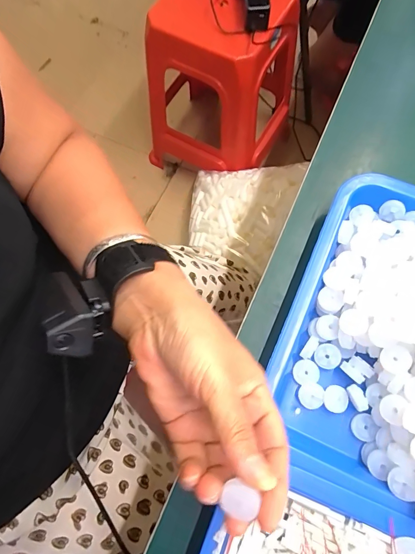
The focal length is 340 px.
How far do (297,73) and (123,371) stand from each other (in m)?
1.316

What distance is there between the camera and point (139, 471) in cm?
44.9

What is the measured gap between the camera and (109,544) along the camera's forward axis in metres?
0.402

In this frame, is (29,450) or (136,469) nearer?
(29,450)

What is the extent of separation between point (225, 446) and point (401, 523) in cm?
15.3

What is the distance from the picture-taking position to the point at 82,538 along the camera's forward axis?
392 millimetres

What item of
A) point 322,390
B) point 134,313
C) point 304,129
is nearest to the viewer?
point 134,313

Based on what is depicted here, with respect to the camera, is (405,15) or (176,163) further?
(176,163)

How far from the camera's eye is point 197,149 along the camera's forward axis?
1.105 m

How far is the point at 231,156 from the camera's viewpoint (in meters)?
1.093

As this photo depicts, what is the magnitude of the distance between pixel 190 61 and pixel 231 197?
0.351m

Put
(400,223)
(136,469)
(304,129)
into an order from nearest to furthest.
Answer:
(400,223)
(136,469)
(304,129)

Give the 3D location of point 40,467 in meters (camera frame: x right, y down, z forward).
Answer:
(-0.180, 0.205, 0.362)

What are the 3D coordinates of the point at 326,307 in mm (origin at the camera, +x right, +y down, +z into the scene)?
(101, 26, 288)

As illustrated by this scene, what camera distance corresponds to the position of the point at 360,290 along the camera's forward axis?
0.932 ft

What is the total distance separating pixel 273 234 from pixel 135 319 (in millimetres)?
719

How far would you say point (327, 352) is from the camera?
0.284 meters

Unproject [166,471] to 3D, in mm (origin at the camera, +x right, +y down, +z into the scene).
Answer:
(-58, 276, 477)

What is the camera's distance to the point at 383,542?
22.9 centimetres

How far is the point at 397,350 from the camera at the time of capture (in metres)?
0.253

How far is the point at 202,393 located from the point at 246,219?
30.69 inches

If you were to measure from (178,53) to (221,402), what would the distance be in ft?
3.104

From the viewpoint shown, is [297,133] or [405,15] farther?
[297,133]
